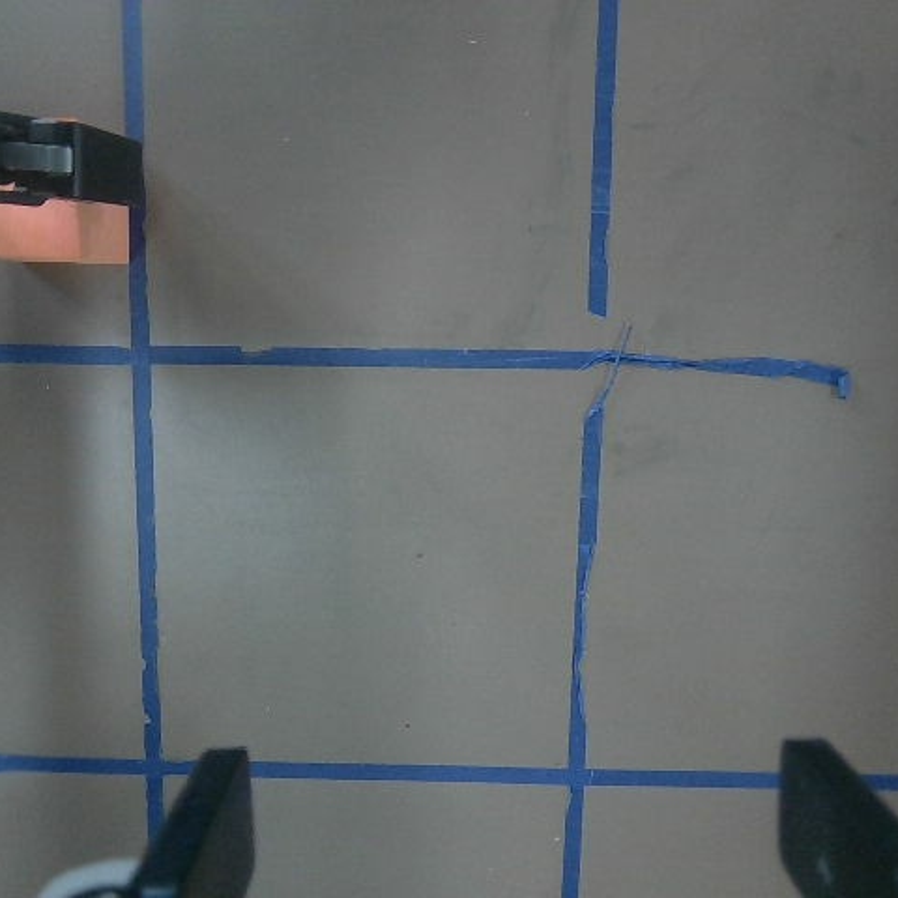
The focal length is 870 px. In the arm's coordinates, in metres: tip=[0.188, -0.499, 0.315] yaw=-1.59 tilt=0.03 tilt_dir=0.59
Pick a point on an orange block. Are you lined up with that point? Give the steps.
Orange block: pixel (60, 229)
Spot straight below the gripper: (479, 502)
Offset right in the picture ≈ -0.201 m
Offset up in the picture ≈ 0.145 m
Picture right, in the arm's axes = (cos(yaw), sin(yaw)) = (cos(-1.59), sin(-1.59)) = (-0.019, -1.000)
Picture up, in the arm's axes = (-sin(yaw), cos(yaw)) = (1.000, -0.019)
Move = offset right * picture right + offset up * picture up = -0.201 * (-0.019, -1.000) + 0.145 * (1.000, -0.019) = (0.149, 0.198) m
Goal = tip + move = (0.188, -0.499) + (0.149, 0.198) = (0.337, -0.301) m
Distance to move = sqrt(0.149^2 + 0.198^2) = 0.248 m
Lined up (within 0.02 m)? 0.248 >= 0.02, so no
